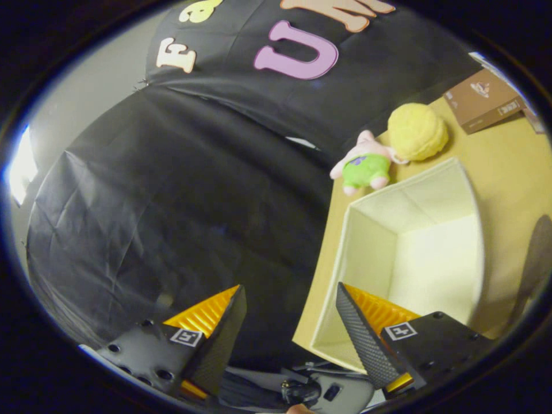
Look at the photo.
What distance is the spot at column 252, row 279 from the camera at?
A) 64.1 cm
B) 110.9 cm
A) 64.1 cm

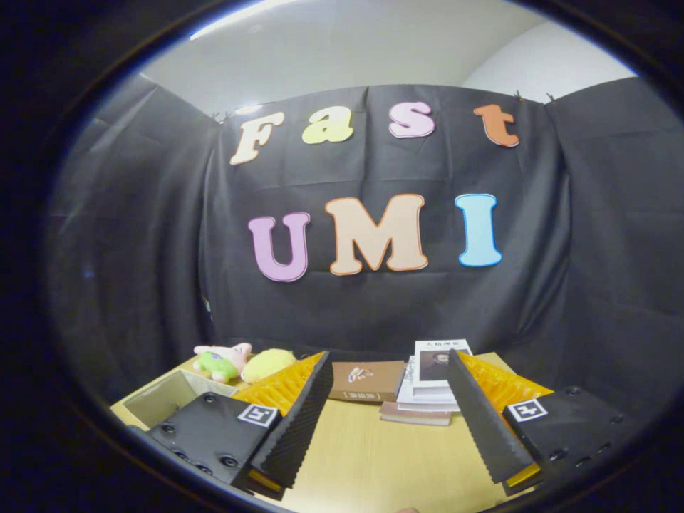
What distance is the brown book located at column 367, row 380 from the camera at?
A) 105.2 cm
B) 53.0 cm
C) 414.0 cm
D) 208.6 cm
B) 53.0 cm

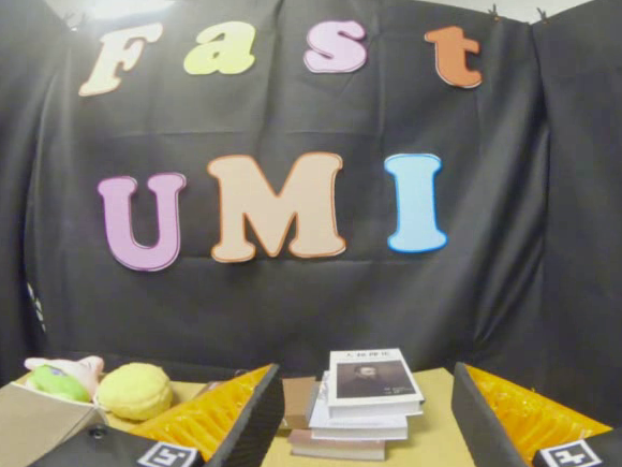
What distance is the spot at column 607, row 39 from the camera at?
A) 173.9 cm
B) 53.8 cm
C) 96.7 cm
B) 53.8 cm

